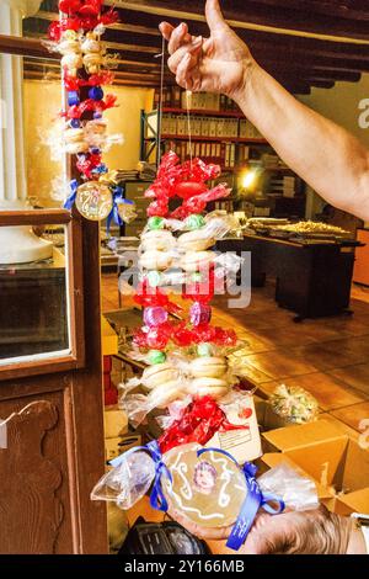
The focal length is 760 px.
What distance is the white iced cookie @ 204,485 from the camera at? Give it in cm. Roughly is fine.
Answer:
roughly 87cm
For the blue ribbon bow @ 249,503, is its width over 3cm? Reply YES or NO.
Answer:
YES
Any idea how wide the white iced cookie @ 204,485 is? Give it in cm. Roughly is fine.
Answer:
roughly 11cm
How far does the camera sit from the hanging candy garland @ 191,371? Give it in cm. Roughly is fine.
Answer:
roughly 85cm
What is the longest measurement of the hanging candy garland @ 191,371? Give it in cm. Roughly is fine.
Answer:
roughly 50cm
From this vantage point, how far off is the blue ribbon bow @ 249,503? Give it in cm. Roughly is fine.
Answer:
roughly 83cm
